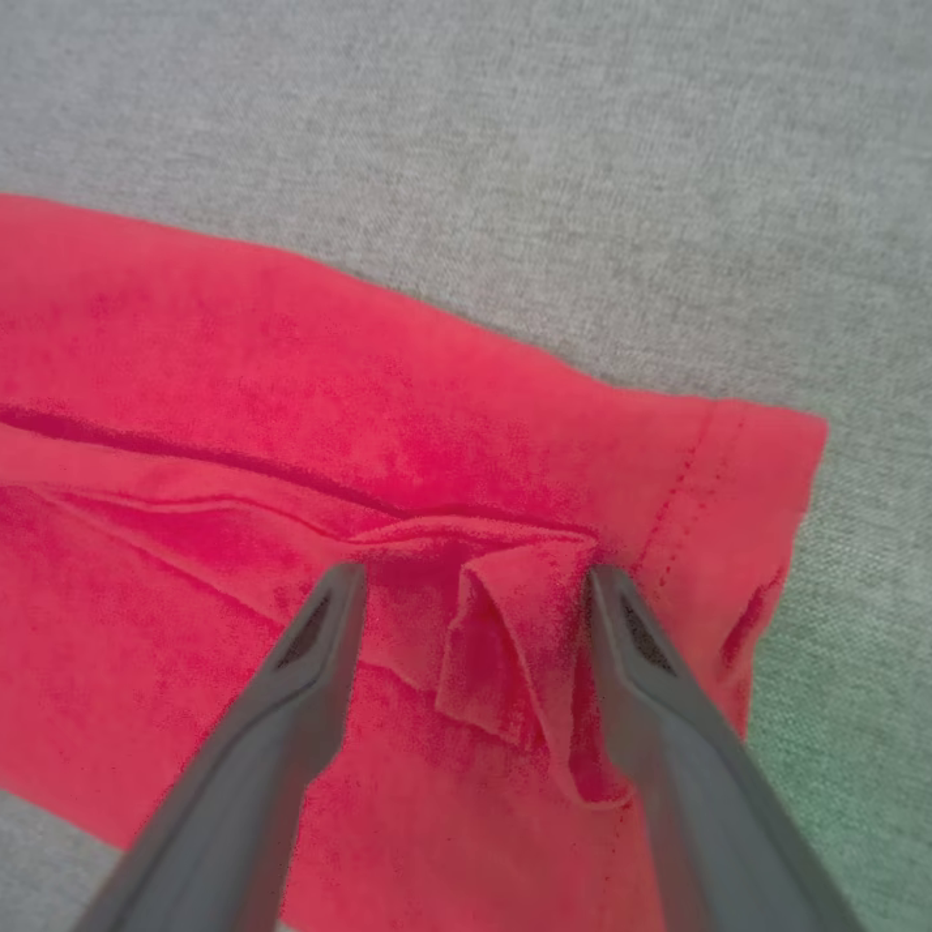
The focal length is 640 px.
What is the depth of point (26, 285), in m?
0.153
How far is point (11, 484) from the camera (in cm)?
14.6
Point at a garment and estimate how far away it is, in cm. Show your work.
Position in the image: (33, 441)
Edges: (65, 817), (244, 245)
Apparent size = √((244 − 65)² + (817 − 245)²) = 599 px
Physical size ≈ 13.5 cm
Distance from the camera = focal length × physical size / apparent size = 640 × 13.5 / 599 = 14.4 cm
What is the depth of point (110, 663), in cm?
14.3
